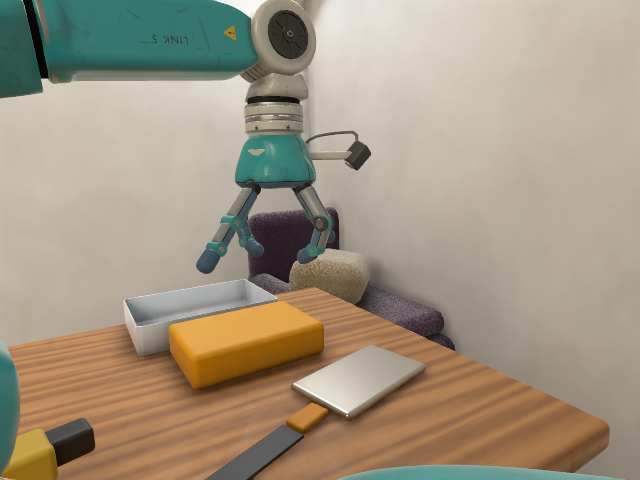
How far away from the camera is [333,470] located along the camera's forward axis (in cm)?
41.2

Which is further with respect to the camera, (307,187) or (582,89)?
(582,89)

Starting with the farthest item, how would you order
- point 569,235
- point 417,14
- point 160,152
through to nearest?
point 160,152 → point 417,14 → point 569,235

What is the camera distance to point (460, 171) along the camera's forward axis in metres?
1.240

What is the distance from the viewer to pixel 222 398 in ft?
1.796

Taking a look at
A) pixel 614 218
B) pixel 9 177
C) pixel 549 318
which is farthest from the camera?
pixel 9 177

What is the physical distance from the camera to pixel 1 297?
1437 millimetres

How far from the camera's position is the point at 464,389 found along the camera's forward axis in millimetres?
556

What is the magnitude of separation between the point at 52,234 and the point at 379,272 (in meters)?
1.246

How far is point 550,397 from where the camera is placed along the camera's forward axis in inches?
20.95

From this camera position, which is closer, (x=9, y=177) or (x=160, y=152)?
(x=9, y=177)

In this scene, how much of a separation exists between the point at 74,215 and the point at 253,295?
1.014 meters

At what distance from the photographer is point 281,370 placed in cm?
62.0

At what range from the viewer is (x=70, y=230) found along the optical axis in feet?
4.983

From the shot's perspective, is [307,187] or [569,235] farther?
[569,235]

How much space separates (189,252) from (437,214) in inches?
41.60

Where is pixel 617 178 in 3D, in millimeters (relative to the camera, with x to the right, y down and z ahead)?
(652, -135, 885)

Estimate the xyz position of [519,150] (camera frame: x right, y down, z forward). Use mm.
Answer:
(529, -237, 1070)

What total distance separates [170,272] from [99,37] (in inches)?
60.71

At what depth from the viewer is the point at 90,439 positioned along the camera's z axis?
372 mm

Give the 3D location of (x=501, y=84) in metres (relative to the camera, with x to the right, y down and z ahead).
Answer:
(0.491, -0.421, 1.094)

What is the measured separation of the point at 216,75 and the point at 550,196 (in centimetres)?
93.4

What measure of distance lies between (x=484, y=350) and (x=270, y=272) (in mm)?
873
